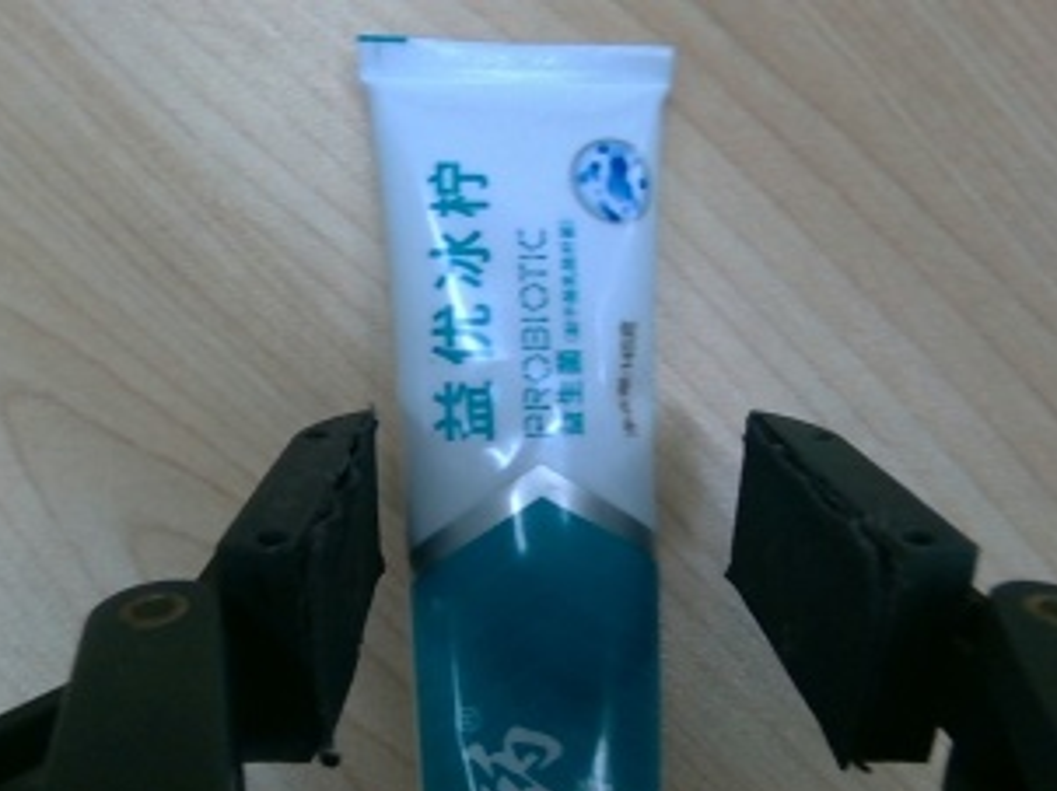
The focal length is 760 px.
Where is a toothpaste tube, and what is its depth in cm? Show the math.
Location: (516, 124)
Opposite edges: (404, 437), (652, 437)
Apparent size = 652 - 404 = 248 px
Physical size ~ 3.5 cm
Depth = focal length * physical size / apparent size = 760 * 3.5 / 248 = 10.7 cm
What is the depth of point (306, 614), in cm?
6.8
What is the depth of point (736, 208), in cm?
12.1
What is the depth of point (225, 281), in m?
0.118
